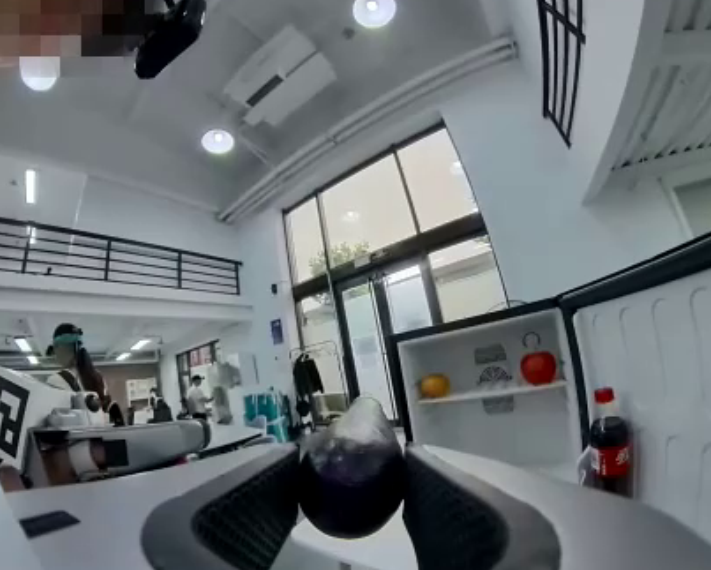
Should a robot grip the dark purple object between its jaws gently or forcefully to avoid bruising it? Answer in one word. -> Gently
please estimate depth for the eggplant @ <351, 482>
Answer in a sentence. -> That's 0.08 metres.
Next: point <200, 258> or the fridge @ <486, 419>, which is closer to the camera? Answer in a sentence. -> The fridge @ <486, 419> is the nearer one.
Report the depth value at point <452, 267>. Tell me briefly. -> Maybe 3.53 metres.
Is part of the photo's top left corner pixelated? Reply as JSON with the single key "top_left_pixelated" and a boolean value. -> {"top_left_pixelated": true}
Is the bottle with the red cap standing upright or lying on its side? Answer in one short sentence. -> The bottle with the red cap is standing upright.
